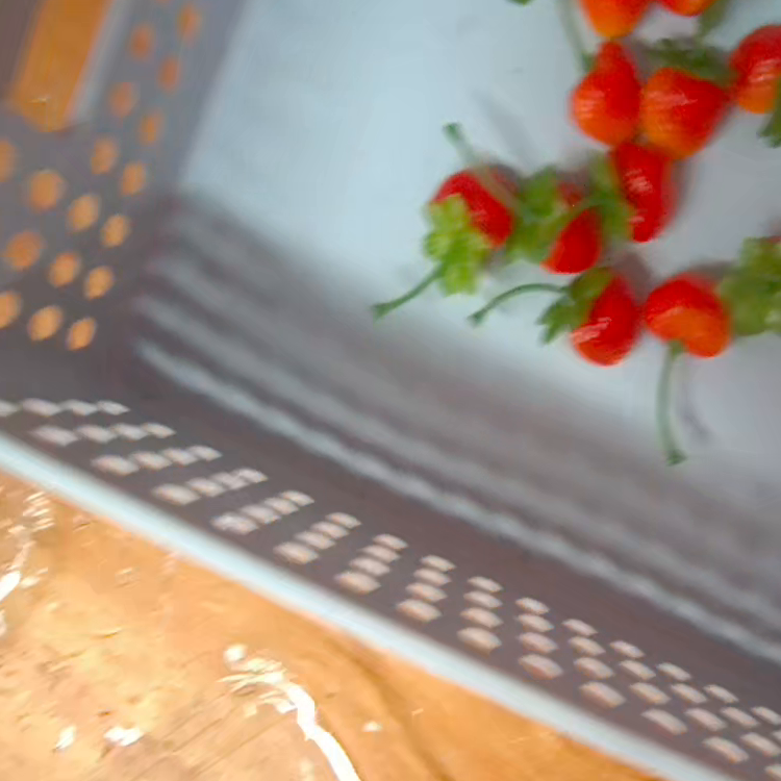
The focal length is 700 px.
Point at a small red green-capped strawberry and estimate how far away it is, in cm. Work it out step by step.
Position in the image: (687, 97)
Edges: (644, 86), (722, 117)
Span in pixels = sqrt((722 - 644)^2 + (117 - 86)^2) = 84 px
Real span ≈ 2.5 cm
Depth = focal length * real span / span in pixels = 700 * 2.5 / 84 = 20.8 cm
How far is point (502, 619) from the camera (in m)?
0.177
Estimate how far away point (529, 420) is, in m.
0.222
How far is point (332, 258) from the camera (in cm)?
22.2
